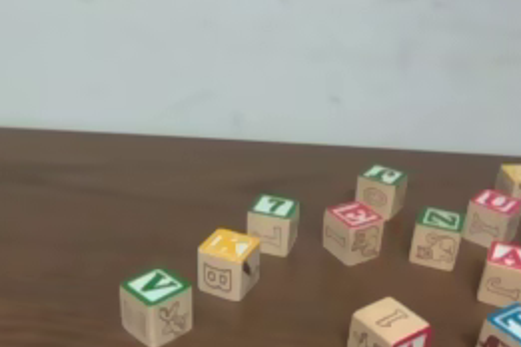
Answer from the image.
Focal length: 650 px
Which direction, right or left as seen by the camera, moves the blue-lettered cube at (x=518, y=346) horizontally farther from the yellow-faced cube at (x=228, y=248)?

right

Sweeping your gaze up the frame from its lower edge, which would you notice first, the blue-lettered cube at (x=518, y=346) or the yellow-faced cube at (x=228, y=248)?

the blue-lettered cube

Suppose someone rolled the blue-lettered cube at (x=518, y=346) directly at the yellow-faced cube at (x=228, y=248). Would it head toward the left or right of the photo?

left

